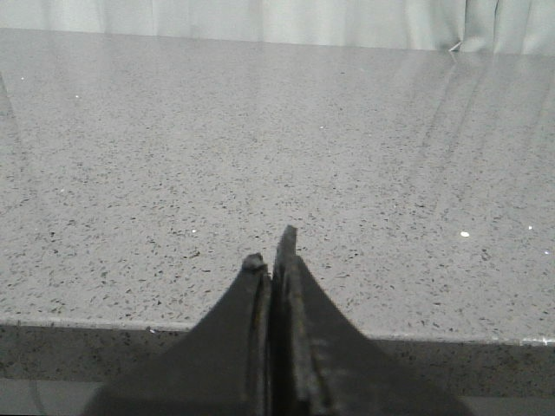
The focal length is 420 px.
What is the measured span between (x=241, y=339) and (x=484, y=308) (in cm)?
16.9

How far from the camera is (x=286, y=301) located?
0.296 ft

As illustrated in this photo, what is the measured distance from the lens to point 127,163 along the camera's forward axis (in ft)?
1.038

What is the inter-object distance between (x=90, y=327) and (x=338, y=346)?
0.147m

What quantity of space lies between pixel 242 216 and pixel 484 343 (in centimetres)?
14.4

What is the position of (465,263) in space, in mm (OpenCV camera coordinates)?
(101, 40, 230)

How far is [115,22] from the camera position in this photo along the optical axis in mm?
731

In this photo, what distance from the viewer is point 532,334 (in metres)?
0.189

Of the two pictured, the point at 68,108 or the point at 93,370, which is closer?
the point at 93,370

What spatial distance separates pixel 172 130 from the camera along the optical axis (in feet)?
1.237

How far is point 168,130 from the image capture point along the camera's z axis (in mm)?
377

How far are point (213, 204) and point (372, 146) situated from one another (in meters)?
0.162

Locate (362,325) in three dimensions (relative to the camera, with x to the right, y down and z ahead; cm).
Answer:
(3.7, 6.0, 18.9)

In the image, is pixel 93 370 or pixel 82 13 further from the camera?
pixel 82 13

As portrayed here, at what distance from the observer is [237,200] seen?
0.907 ft

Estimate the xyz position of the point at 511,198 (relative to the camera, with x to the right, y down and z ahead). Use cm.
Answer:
(16.0, 0.7, 29.4)

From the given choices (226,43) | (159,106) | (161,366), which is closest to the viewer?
(161,366)

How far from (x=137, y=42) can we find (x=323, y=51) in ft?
0.992

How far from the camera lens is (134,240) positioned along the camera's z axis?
0.772 ft

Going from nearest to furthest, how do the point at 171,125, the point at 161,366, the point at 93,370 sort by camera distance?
the point at 161,366, the point at 93,370, the point at 171,125

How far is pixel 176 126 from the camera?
1.258ft

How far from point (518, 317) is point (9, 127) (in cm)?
39.4

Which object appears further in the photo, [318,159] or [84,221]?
[318,159]
